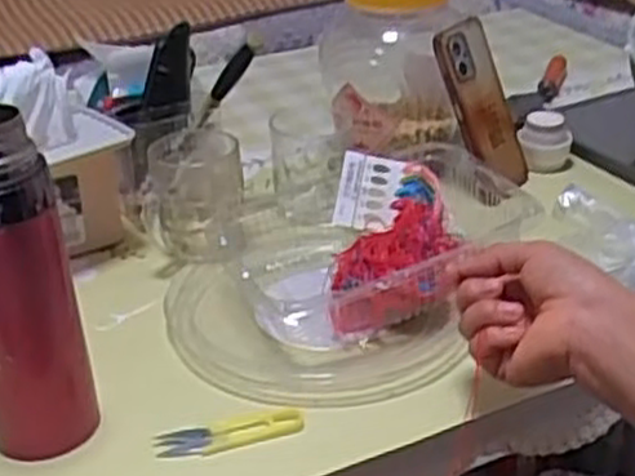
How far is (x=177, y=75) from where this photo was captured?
3.040 ft

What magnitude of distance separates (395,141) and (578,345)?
1.410ft

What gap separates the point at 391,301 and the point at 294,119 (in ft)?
1.347

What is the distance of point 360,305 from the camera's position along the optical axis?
2.203ft

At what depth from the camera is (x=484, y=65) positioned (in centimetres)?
90.3

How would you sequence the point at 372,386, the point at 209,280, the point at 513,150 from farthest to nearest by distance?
1. the point at 513,150
2. the point at 209,280
3. the point at 372,386

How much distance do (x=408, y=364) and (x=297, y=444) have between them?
0.107m

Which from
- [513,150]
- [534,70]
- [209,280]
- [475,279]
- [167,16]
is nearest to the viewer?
[475,279]

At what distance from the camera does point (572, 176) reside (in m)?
0.955

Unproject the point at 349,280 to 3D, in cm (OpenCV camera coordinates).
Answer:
(2.3, 3.1, 69.6)

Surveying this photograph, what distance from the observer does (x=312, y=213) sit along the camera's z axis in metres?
0.859

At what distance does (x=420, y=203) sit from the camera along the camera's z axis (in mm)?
793

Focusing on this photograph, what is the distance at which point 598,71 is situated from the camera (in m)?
1.219

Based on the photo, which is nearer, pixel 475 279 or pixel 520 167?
pixel 475 279

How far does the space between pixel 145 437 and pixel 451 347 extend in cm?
21.8

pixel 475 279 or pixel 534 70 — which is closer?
pixel 475 279

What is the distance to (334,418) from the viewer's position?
0.625 meters

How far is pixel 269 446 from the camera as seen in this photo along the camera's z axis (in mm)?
602

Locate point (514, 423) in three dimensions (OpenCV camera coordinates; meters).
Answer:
(0.134, 0.126, 0.641)

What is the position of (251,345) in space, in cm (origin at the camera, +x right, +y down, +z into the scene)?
(-4.8, 7.7, 68.8)

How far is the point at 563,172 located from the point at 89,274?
1.566 ft

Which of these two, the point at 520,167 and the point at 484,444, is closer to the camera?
the point at 484,444

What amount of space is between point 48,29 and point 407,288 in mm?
1381
